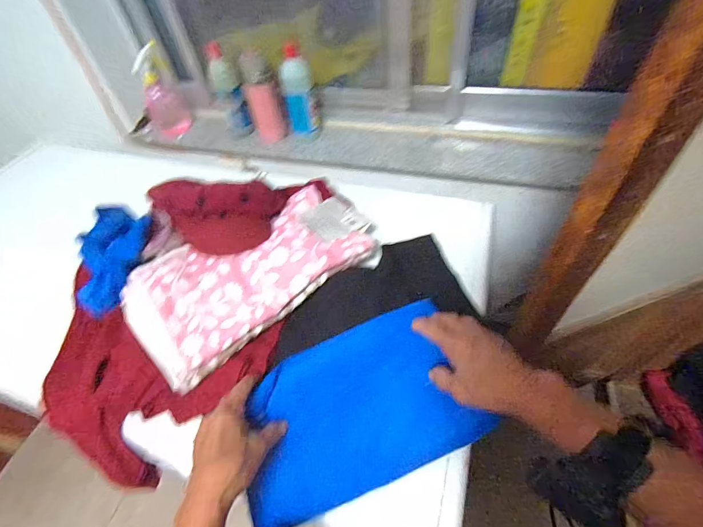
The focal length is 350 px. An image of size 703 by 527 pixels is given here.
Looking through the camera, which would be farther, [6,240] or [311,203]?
[6,240]

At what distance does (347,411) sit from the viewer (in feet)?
1.350

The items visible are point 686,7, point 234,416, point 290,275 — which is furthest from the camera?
point 290,275

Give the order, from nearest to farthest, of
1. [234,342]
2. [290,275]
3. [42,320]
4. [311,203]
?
[234,342]
[290,275]
[311,203]
[42,320]

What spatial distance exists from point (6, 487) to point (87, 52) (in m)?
1.295

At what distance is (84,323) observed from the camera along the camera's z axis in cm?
48.9

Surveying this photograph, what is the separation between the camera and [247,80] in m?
0.766

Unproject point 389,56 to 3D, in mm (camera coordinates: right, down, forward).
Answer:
(81, -439, 749)

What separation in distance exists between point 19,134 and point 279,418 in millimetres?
1436

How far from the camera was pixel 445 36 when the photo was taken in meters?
0.677

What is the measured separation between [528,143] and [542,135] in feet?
0.094

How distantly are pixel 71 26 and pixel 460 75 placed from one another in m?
0.840

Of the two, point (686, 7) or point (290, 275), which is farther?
point (290, 275)

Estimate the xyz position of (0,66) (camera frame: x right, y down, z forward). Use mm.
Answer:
(-1063, -598, 1067)

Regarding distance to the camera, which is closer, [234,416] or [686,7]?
[686,7]

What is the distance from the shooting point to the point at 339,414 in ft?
1.340

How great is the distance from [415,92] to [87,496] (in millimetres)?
1630

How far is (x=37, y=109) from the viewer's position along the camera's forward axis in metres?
1.192

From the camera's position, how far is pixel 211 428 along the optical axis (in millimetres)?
334

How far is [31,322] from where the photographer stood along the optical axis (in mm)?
981

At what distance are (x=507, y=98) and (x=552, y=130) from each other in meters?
0.112

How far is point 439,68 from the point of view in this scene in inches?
28.22

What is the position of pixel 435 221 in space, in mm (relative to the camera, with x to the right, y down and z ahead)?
(146, -73, 614)
